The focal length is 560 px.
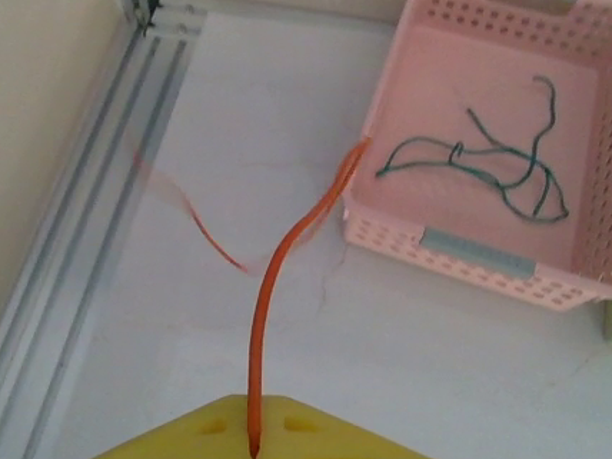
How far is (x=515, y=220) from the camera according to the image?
0.511m

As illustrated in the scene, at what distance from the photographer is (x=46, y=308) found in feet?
1.543

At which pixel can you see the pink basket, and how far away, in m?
(476,263), 0.422 m

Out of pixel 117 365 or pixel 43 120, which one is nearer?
pixel 117 365

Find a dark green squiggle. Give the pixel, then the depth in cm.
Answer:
(476, 153), 52.5 cm

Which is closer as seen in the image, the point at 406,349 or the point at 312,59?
the point at 406,349

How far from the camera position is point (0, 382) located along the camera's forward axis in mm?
445

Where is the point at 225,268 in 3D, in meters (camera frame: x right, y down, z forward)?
(-0.070, 0.033, 0.484)

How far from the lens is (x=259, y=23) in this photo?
599mm

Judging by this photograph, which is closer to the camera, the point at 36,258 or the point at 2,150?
the point at 2,150

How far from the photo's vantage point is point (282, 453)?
0.073 metres

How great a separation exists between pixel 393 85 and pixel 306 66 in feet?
0.300

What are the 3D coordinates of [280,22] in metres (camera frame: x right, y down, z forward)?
(-0.028, -0.224, 0.602)

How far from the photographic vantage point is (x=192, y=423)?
81 millimetres

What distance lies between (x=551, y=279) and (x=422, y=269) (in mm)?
109

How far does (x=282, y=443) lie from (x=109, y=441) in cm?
40.0

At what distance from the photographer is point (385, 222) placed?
0.419 meters

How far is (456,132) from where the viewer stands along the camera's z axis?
1.792ft

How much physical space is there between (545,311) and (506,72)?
24.2 centimetres
